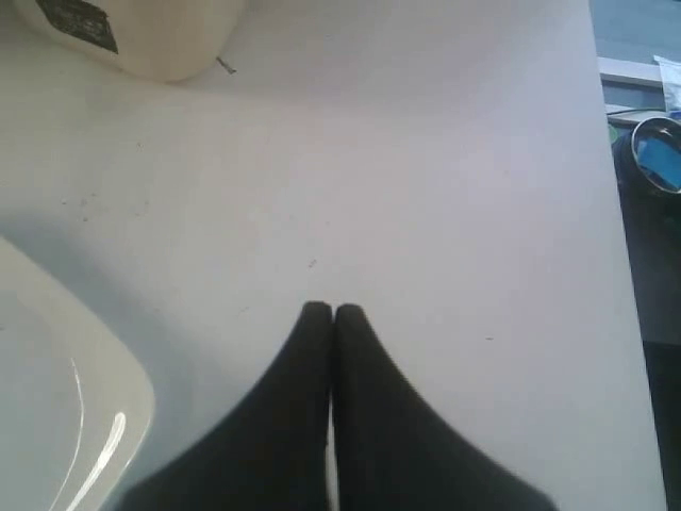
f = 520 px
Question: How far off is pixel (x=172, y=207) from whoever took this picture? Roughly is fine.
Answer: 40 cm

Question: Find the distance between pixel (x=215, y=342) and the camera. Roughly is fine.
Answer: 36 cm

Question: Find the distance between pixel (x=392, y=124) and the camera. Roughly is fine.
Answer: 46 cm

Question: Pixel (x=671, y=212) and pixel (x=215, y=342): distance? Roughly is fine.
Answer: 124 cm

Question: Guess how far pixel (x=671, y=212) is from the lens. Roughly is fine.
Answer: 124 cm

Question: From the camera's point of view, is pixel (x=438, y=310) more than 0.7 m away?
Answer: no

